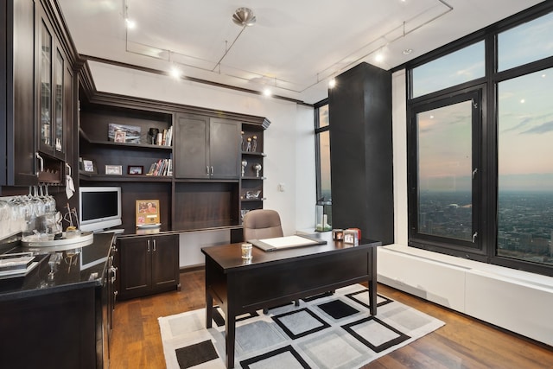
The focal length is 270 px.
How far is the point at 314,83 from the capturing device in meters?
4.29

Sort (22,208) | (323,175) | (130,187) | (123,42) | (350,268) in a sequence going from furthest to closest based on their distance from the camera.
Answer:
1. (323,175)
2. (130,187)
3. (123,42)
4. (350,268)
5. (22,208)

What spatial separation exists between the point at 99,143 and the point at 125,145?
279 mm

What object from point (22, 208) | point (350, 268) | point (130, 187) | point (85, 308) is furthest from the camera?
point (130, 187)

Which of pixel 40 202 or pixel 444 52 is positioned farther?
pixel 444 52

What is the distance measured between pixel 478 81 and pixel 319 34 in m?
1.85

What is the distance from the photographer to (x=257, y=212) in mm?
2938

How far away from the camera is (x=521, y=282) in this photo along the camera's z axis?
236 cm

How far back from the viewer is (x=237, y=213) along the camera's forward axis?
4094 mm

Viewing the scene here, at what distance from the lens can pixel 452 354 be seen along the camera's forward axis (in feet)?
6.87

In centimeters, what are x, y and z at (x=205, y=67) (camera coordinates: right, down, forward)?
(-99, -162, 369)

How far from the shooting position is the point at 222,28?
280 centimetres

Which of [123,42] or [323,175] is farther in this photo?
[323,175]

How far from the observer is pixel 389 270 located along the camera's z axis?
3.40m

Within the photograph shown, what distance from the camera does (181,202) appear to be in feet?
12.9

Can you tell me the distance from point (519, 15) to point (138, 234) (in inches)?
183

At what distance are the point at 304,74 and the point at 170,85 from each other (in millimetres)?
1973

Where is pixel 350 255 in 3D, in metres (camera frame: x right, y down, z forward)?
(0.70, 0.67, 2.51)

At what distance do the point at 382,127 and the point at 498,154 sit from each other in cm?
132

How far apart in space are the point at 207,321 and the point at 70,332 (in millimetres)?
1340

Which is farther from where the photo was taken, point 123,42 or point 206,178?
point 206,178

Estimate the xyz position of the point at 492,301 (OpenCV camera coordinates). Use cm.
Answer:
(200, 108, 247)

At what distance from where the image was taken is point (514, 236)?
9.08 feet
